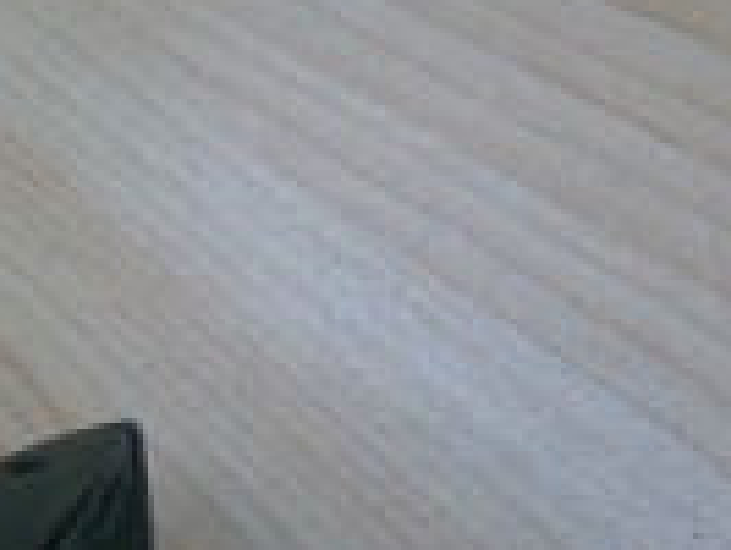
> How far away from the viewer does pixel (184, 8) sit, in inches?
5.9 inches
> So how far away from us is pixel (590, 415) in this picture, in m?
0.113 meters
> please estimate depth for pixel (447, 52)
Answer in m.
0.142 meters
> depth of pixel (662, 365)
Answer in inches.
4.6 inches
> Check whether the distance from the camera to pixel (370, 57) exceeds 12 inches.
No
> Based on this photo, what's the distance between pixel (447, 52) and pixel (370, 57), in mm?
9 millimeters
